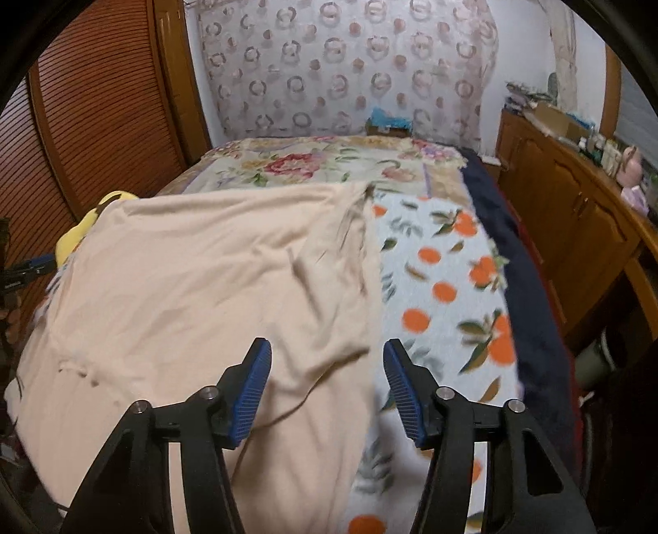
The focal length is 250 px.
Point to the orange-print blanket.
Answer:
(448, 288)

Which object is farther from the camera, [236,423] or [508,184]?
[508,184]

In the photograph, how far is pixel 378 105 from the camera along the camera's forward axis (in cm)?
159.6

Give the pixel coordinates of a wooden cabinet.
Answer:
(576, 214)

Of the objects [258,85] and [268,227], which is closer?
[268,227]

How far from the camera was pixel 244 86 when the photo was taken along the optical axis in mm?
1604

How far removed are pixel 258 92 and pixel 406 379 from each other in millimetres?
2247

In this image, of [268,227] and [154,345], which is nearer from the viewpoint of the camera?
[154,345]

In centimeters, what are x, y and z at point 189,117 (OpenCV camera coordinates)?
(-77.5, -86.1, 106.3)

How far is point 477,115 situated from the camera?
56.66 inches

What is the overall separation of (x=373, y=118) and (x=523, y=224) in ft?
4.28

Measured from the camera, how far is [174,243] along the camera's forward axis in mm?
216

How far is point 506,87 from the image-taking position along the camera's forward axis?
1202mm

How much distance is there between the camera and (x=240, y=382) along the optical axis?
84 millimetres

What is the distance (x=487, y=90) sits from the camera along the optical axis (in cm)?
128.3

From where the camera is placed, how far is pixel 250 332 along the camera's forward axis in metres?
0.16

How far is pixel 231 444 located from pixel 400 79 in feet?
6.74

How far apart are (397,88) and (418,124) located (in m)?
0.33

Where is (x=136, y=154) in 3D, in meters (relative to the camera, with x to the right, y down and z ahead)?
(-0.834, -0.512, 0.777)
